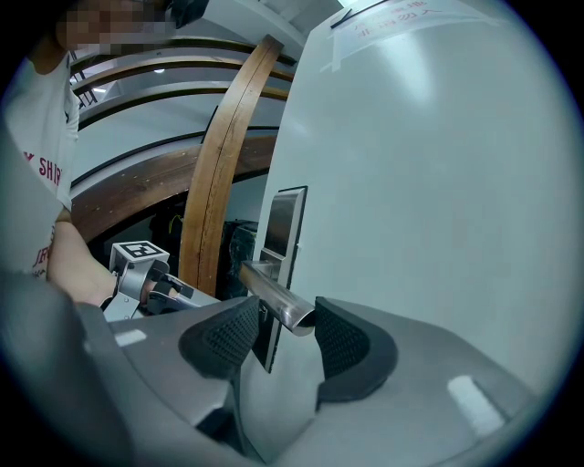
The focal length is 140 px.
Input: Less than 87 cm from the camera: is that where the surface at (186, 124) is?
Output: nope
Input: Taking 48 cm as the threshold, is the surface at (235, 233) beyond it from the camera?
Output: yep
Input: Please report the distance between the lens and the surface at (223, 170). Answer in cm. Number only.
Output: 49.9
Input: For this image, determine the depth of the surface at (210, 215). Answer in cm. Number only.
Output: 49.1
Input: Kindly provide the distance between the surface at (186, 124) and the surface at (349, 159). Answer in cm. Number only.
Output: 247.7
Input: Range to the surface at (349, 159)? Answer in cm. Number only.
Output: 15.2
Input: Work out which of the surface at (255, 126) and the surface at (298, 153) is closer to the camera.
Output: surface at (298, 153)
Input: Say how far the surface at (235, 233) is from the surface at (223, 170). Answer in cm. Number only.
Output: 74.5
